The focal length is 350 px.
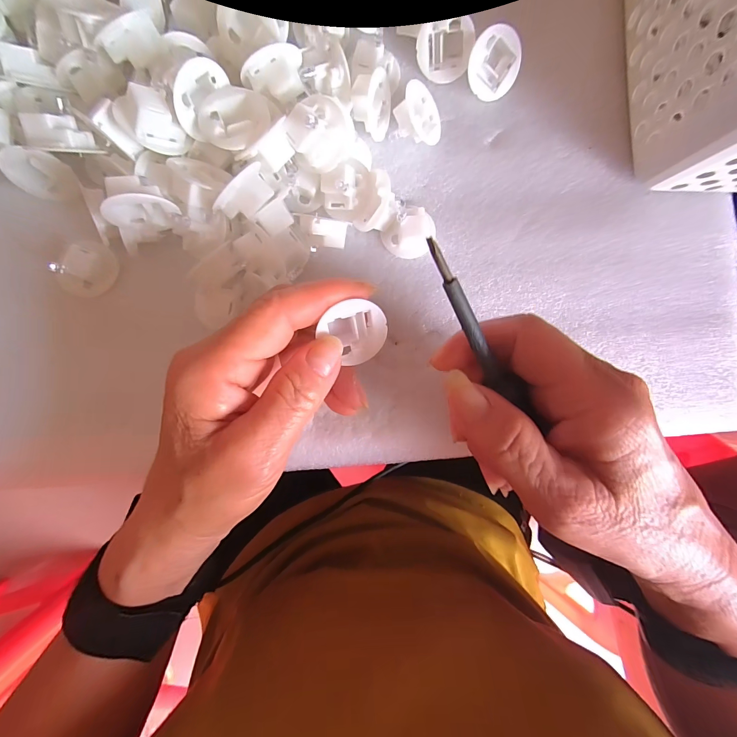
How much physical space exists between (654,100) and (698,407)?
0.18 meters

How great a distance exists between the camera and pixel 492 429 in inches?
5.22

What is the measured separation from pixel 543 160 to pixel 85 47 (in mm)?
250

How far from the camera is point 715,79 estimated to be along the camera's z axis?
0.16 m

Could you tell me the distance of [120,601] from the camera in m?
0.15

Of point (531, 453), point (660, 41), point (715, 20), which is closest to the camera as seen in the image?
point (531, 453)

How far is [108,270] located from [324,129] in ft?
0.47

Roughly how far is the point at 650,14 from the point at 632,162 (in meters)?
0.07

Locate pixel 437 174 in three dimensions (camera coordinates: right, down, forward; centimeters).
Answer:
(4.2, -12.0, 21.6)

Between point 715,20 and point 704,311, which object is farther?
point 704,311

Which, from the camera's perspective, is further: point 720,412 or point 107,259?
point 720,412

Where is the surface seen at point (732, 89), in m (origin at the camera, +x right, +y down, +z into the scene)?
(0.164, -0.126, 0.158)

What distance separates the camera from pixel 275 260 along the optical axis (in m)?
0.19

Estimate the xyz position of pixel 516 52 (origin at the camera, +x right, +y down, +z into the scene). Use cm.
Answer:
(8.6, -18.3, 20.3)

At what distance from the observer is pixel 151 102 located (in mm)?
159

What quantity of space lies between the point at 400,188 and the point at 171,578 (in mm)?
237

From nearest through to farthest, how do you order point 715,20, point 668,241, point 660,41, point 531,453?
1. point 531,453
2. point 715,20
3. point 660,41
4. point 668,241

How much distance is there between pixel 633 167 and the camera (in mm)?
218

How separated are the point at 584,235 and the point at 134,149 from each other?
25.6 centimetres

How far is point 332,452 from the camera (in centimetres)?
21.3

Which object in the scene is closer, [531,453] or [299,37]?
[531,453]

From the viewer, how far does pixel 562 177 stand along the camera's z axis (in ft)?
0.72

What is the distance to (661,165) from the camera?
0.654 feet
